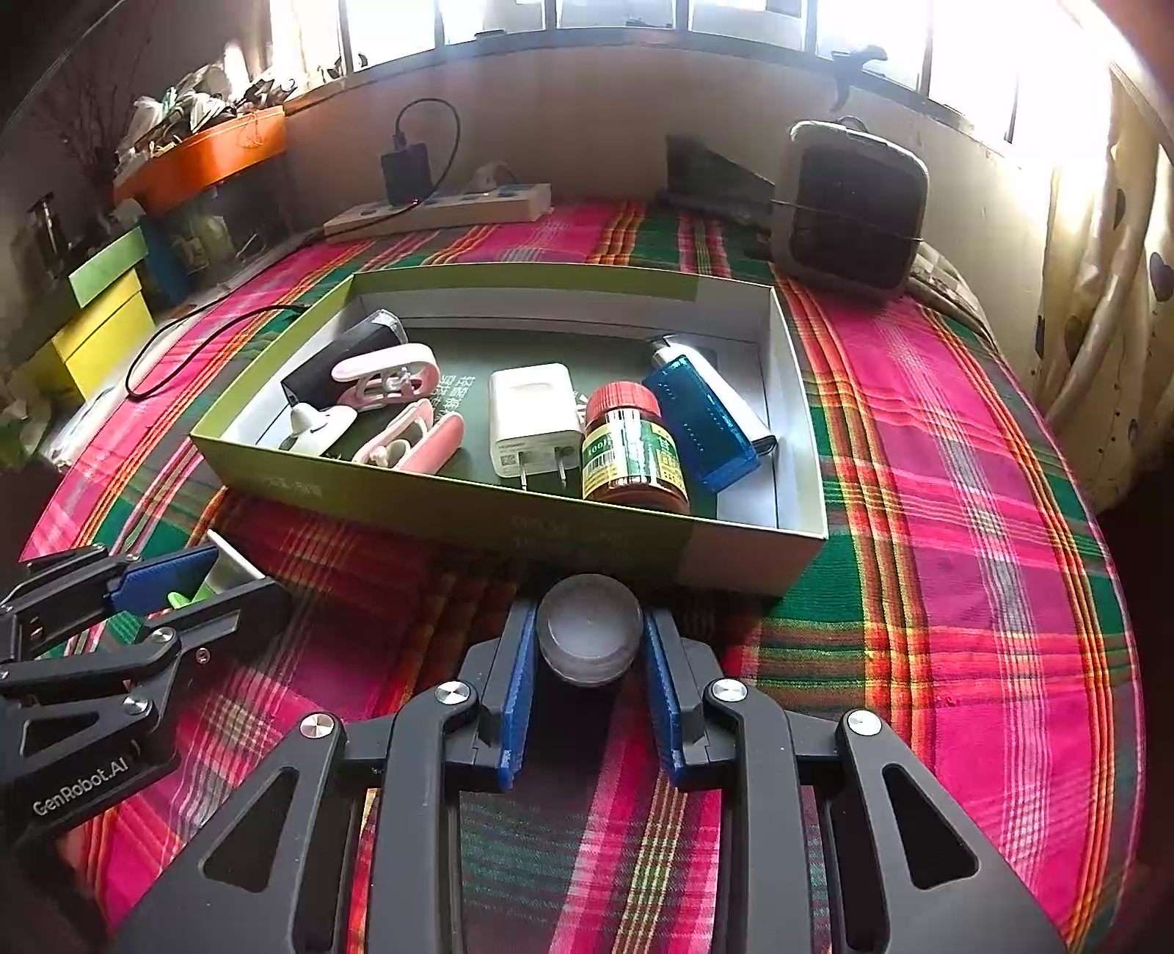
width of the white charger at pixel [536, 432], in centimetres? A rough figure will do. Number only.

3

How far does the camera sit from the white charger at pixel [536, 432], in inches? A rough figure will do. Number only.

6

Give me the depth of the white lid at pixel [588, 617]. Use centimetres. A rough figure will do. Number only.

11

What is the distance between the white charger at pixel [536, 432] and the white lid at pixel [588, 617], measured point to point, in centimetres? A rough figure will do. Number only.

7

